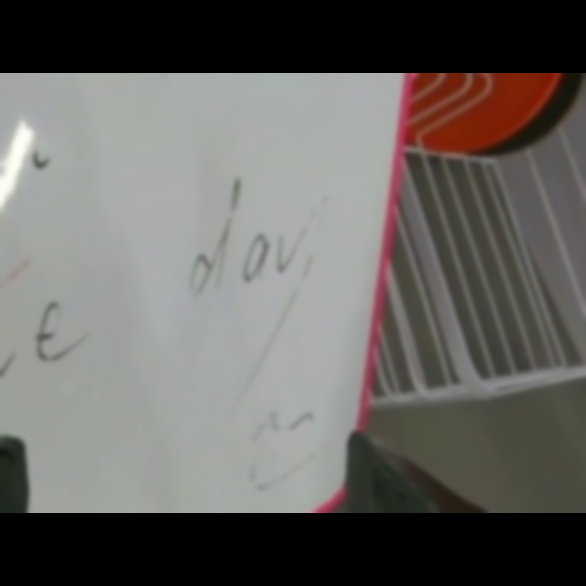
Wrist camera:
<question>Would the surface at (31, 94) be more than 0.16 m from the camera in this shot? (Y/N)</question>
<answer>Y</answer>
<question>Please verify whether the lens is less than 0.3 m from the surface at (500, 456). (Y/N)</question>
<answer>N</answer>
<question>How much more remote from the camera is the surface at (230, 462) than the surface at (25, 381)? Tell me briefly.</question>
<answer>Looks like 0.107 m.</answer>
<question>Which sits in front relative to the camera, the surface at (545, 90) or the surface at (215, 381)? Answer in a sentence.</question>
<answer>The surface at (215, 381) is nearer the lens.</answer>
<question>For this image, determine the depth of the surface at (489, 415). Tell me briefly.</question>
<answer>Estimated at 0.643 m.</answer>
